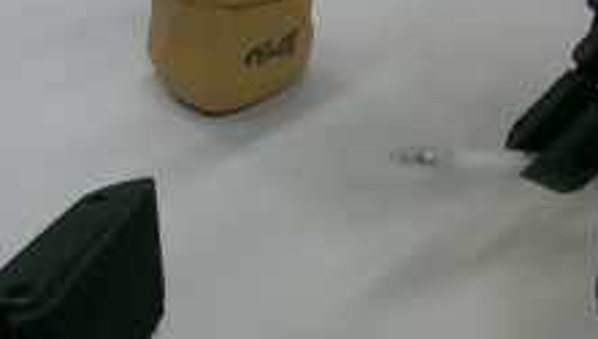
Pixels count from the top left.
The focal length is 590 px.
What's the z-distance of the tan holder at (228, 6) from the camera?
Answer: 0.256 m
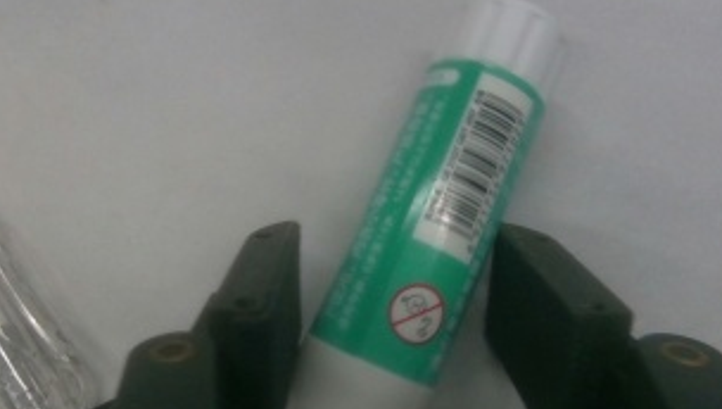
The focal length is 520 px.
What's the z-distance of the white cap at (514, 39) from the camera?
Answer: 0.100 m
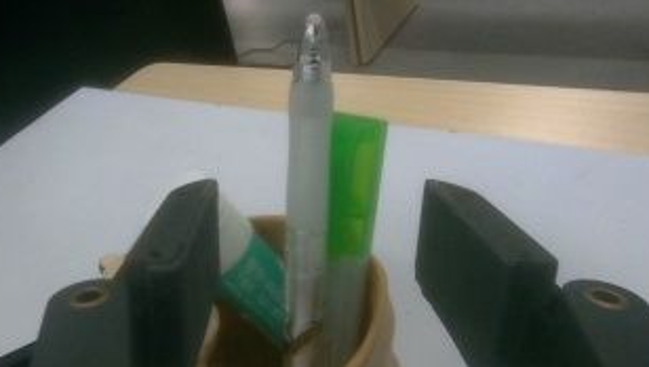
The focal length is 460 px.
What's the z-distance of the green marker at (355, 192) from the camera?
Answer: 0.130 m
